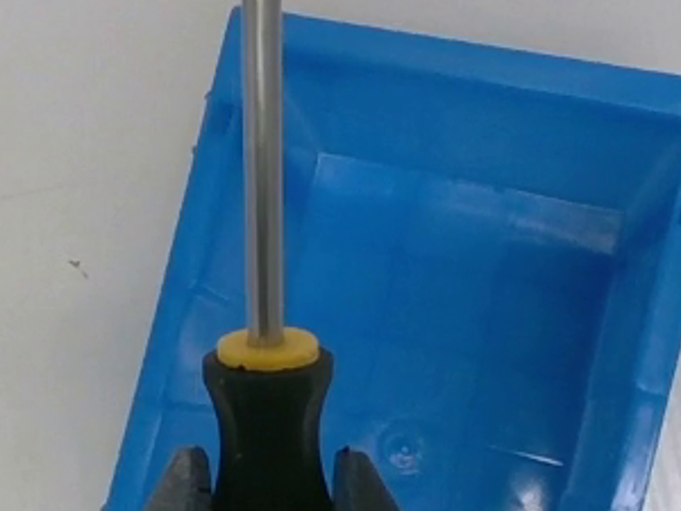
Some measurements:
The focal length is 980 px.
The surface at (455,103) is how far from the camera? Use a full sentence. The surface at (455,103) appears at a camera distance of 31.6 cm.
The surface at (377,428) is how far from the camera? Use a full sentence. The surface at (377,428) appears at a camera distance of 38.7 cm.
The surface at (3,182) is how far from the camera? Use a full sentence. The surface at (3,182) appears at a camera distance of 43.4 cm.
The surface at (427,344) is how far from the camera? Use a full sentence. The surface at (427,344) appears at a camera distance of 39.1 cm.
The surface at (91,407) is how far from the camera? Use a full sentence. The surface at (91,407) appears at a camera distance of 40.9 cm.
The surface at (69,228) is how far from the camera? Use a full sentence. The surface at (69,228) appears at a camera distance of 42.6 cm.
